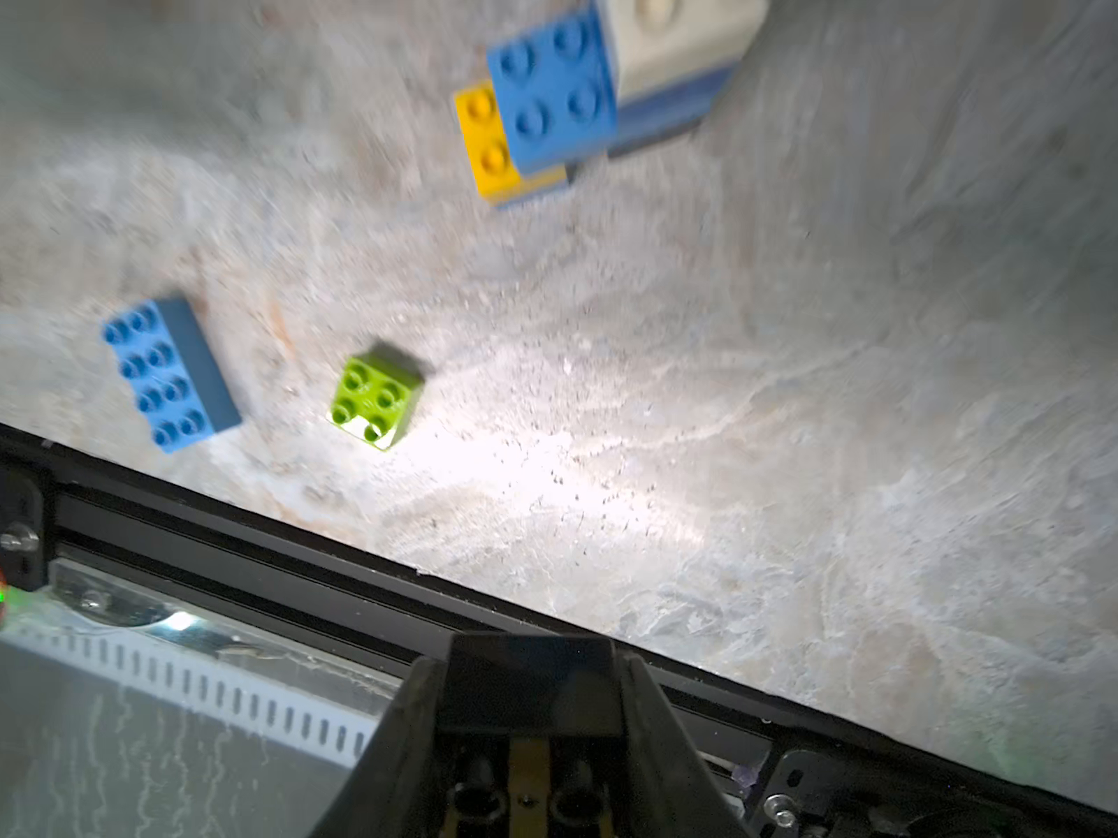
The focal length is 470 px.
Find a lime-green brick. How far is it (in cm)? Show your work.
Location: (376, 391)
Opposite edges: (357, 437), (389, 364)
Size in the image = √((389 − 357)² + (437 − 364)²) = 80 px
True size ≈ 3.4 cm
Depth = focal length × true size / size in the image = 470 × 3.4 / 80 = 20.0 cm
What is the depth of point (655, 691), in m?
0.07
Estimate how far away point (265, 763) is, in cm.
27.5
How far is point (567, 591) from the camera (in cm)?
23.9
